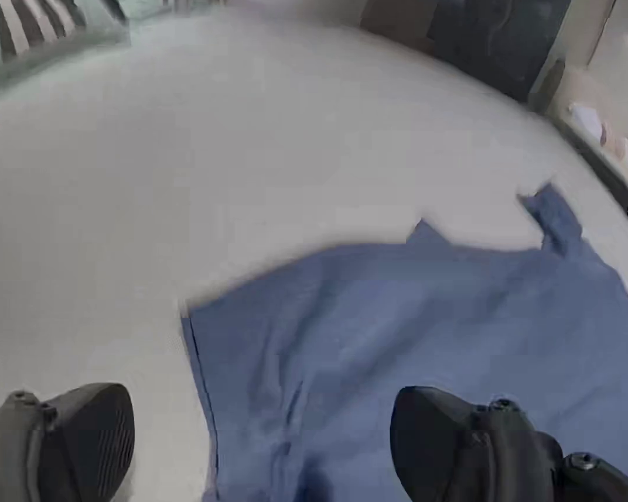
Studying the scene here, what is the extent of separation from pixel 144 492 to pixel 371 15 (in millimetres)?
2059

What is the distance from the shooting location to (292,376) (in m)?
0.184

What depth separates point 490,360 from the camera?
0.235m

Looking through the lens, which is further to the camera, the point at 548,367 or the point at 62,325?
the point at 548,367

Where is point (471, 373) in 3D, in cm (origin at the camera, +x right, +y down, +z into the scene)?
(11.8, 9.0, 22.2)

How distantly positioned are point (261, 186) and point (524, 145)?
0.771 m

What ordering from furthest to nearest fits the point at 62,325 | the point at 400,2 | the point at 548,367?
the point at 400,2 → the point at 548,367 → the point at 62,325

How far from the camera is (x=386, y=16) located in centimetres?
153.2

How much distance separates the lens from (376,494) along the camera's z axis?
15.1 cm

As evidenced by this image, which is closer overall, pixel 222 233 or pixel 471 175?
pixel 222 233

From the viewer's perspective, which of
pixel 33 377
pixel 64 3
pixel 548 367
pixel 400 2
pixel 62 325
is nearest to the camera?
pixel 33 377

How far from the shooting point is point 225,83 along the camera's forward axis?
1.441 feet

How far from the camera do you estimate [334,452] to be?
0.161 metres

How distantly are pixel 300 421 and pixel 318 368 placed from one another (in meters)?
0.035

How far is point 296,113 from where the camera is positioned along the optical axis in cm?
42.5

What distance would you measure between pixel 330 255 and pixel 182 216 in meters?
0.121

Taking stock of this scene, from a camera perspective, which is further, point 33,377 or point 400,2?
point 400,2

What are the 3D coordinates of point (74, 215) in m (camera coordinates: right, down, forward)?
(-0.187, -0.028, 0.214)

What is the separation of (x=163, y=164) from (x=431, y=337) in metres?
0.272

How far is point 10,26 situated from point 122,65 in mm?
199

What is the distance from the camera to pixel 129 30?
56.6 centimetres

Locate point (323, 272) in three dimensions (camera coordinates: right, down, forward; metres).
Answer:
(0.007, 0.016, 0.245)

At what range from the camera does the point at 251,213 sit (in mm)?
271
